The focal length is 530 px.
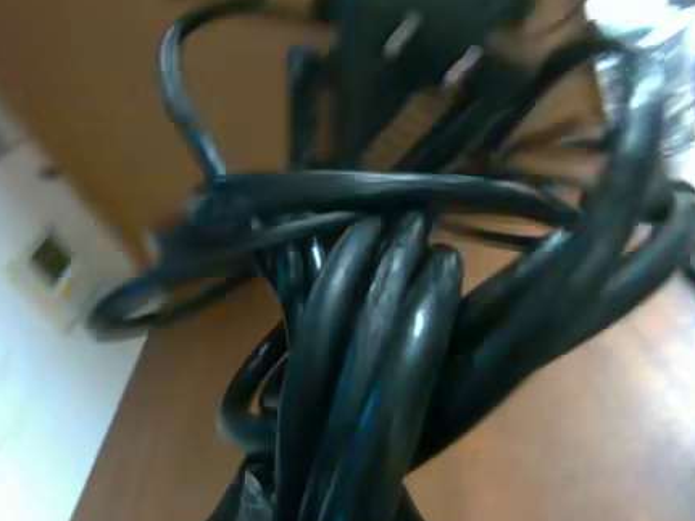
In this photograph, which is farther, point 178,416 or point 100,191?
point 100,191

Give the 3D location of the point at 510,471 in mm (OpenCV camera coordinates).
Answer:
(135, 175, 437)

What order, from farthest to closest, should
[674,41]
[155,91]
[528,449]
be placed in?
[674,41], [155,91], [528,449]

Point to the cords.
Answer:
[370,316]

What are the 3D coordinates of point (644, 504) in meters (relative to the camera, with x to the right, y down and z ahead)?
(0.210, 0.173, 0.375)

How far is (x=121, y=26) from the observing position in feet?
2.466

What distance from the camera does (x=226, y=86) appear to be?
0.805 metres

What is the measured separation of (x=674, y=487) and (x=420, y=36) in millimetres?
377

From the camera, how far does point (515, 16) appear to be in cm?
16.9

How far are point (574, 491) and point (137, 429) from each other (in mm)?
564

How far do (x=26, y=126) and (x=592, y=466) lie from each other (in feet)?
2.995

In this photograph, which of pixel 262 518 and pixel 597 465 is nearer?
pixel 262 518

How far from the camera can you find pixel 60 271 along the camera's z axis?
0.781m

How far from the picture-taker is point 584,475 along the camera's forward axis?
40.8 cm

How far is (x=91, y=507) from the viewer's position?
633 mm

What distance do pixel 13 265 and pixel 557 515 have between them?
2.340 feet

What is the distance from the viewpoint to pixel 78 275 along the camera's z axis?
812 millimetres

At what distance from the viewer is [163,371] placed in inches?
31.67
